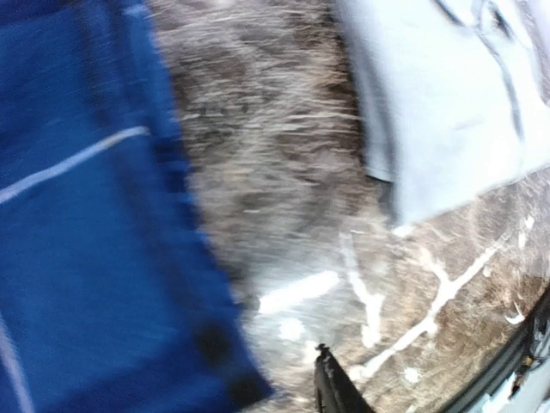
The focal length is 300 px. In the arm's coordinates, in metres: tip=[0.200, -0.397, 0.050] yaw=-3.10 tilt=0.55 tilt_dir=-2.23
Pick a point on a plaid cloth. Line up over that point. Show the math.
Plaid cloth: pixel (119, 310)
Going straight down, the gripper lands at: (247, 330)
Offset right in the picture ~ -0.053 m
Offset up in the picture ~ 0.013 m
Picture right, in the arm's axes = (cos(yaw), sin(yaw)) = (cos(-3.10), sin(-3.10)) = (-0.999, -0.042)
Picture up, in the arm's axes = (-sin(yaw), cos(yaw)) = (0.042, -0.999)
Move = offset right * picture right + offset up * picture up = -0.053 * (-0.999, -0.042) + 0.013 * (0.042, -0.999) = (0.053, -0.011) m
New position = tip + move = (0.200, -0.397) + (0.053, -0.011) = (0.253, -0.408) m
Length of the move = sqrt(0.053**2 + (-0.011)**2) = 0.054 m
Lined up before moving (within 0.02 m)? 0.054 >= 0.02, so no
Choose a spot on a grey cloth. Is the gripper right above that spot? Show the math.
Grey cloth: pixel (453, 131)
Going straight down, the gripper lands at: (247, 330)
Offset right in the picture ~ 0.096 m
Offset up in the picture ~ 0.090 m
Picture right, in the arm's axes = (cos(yaw), sin(yaw)) = (cos(-3.10), sin(-3.10)) = (-0.999, -0.042)
Picture up, in the arm's axes = (-sin(yaw), cos(yaw)) = (0.042, -0.999)
Move = offset right * picture right + offset up * picture up = 0.096 * (-0.999, -0.042) + 0.090 * (0.042, -0.999) = (-0.092, -0.094) m
New position = tip + move = (0.200, -0.397) + (-0.092, -0.094) = (0.108, -0.491) m
Length of the move = sqrt((-0.092)**2 + (-0.094)**2) = 0.132 m
Lined up (within 0.02 m)? 0.132 >= 0.02, so no
